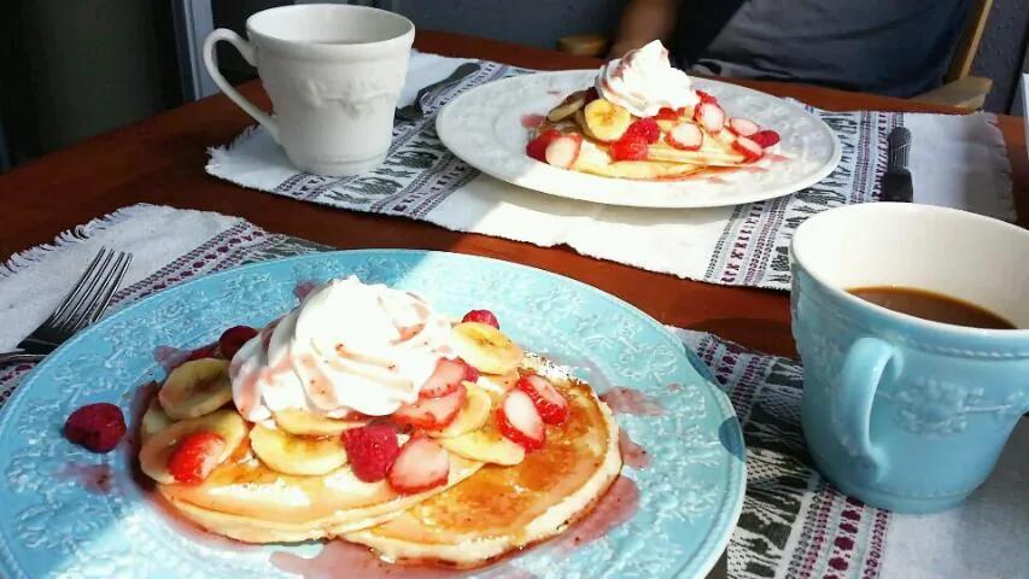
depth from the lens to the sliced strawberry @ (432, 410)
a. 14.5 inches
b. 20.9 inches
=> b. 20.9 inches
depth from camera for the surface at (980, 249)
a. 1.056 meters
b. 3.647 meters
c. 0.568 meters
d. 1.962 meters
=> c. 0.568 meters
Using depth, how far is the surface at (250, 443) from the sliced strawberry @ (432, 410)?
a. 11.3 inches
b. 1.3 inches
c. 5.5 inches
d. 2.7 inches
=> d. 2.7 inches
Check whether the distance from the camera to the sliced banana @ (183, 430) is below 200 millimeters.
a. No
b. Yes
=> a. No
